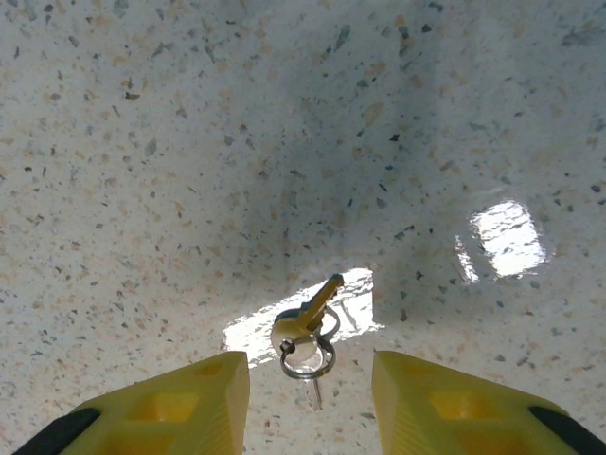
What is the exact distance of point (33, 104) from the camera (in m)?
0.095

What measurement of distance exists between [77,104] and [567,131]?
11.5 cm

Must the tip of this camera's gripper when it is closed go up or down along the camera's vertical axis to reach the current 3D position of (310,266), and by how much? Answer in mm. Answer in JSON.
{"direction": "up", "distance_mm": 25}

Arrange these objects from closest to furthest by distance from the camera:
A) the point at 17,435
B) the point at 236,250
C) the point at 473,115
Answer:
the point at 473,115, the point at 236,250, the point at 17,435

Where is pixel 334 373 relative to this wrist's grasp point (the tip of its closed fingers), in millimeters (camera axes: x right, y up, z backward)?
(8, -10, -22)

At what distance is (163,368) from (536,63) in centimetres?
13.5

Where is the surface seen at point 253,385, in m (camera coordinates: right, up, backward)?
(-0.017, -0.051, -0.122)

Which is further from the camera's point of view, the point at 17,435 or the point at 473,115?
the point at 17,435

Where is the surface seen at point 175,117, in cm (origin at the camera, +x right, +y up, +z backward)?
(-3.1, 2.8, -9.0)

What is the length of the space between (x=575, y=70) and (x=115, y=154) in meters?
0.107

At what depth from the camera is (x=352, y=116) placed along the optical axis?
84 mm

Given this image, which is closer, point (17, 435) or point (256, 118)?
point (256, 118)

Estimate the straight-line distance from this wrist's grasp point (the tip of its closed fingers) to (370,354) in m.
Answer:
0.025

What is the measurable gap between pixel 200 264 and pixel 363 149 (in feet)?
0.183

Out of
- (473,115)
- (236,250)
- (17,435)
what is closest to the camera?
(473,115)

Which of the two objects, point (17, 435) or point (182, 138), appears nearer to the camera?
point (182, 138)

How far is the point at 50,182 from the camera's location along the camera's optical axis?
0.338 ft

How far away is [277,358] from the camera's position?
0.381 feet

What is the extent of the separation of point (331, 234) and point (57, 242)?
0.083m

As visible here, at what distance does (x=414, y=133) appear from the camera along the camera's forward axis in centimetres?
8.4

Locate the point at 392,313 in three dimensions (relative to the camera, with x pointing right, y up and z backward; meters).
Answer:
(0.024, -0.023, -0.103)

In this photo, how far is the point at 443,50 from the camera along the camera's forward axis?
0.250ft

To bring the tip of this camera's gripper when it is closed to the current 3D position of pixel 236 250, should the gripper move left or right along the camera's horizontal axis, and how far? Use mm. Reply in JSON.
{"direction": "left", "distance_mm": 20}

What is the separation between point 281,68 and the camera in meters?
0.082

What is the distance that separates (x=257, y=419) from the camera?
128mm

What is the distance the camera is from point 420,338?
10.5 centimetres

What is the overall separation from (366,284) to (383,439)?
0.037 metres
